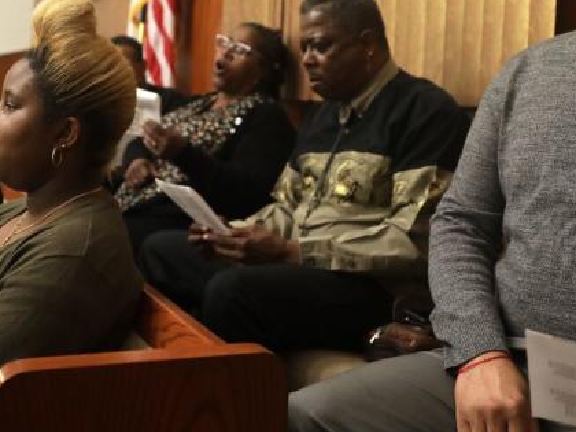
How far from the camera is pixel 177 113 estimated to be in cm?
326

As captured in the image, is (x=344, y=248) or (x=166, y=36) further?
(x=166, y=36)

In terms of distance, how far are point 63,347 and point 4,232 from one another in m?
0.35

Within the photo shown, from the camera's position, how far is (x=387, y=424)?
57.8 inches

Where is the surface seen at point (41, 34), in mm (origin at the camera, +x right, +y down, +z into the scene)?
(-404, -298, 1514)

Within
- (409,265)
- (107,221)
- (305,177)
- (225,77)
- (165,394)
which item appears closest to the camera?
(165,394)

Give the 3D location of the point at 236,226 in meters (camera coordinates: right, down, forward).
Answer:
(-0.13, 0.03, 2.33)

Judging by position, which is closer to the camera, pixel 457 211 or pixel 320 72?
pixel 457 211

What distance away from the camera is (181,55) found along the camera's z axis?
454 cm

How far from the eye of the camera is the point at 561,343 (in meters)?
1.01

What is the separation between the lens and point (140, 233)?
2873mm

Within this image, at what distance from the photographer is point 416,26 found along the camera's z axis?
2703 millimetres

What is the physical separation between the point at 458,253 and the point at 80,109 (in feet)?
2.24

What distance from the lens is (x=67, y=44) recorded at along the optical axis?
1.49 m

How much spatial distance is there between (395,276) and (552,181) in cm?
70

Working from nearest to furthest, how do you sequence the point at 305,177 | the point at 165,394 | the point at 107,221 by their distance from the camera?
1. the point at 165,394
2. the point at 107,221
3. the point at 305,177

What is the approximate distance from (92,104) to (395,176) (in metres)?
0.88

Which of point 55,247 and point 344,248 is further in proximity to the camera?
point 344,248

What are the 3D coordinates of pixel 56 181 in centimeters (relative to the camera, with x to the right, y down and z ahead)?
(-38, -6, 152)

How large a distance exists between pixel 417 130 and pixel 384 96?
19 centimetres

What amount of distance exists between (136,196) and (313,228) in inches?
37.1

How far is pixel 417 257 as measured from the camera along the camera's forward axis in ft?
6.78

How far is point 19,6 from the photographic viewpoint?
26.9 feet
